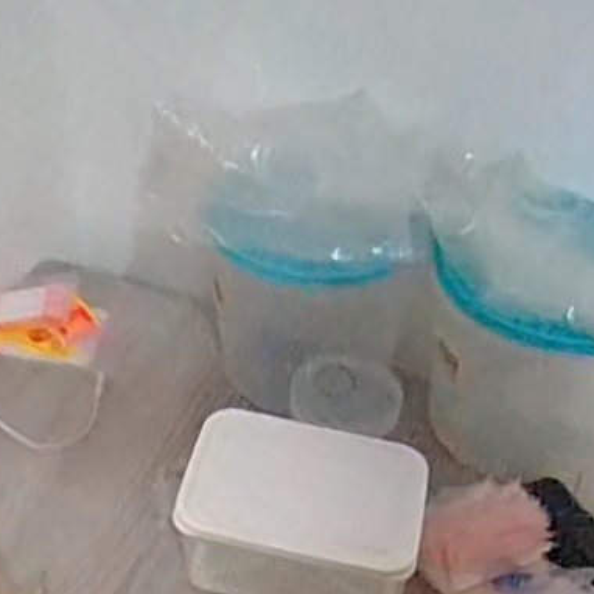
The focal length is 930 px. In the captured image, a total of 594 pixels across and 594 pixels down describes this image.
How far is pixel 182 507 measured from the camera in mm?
702

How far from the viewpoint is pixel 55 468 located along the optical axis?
33.64 inches

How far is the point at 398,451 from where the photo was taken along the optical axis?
768mm

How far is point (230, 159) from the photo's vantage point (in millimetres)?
798

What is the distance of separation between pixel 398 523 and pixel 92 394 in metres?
0.351

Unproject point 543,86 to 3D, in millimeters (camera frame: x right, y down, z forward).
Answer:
(209, -178, 820)

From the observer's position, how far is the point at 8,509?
80.5 centimetres

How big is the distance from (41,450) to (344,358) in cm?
30.3

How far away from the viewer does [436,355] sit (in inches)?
34.10

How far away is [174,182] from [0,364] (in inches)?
11.00

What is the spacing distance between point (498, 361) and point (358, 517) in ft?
0.752

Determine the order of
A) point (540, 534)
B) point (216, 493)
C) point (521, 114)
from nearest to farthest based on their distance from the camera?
1. point (216, 493)
2. point (540, 534)
3. point (521, 114)

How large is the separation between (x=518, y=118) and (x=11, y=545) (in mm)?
597

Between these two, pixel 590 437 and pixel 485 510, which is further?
pixel 590 437

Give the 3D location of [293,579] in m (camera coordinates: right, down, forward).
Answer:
(-0.003, 0.229, 0.740)

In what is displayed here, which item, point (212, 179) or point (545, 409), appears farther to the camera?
point (545, 409)

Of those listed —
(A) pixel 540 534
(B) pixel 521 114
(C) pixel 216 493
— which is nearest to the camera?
(C) pixel 216 493

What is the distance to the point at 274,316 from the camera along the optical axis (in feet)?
2.821

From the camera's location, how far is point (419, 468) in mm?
757

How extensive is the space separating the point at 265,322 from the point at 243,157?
0.160 meters

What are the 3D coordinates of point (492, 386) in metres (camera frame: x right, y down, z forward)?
(0.186, 0.086, 0.891)

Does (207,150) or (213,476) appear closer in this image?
(213,476)

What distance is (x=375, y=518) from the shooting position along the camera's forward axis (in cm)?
72.4
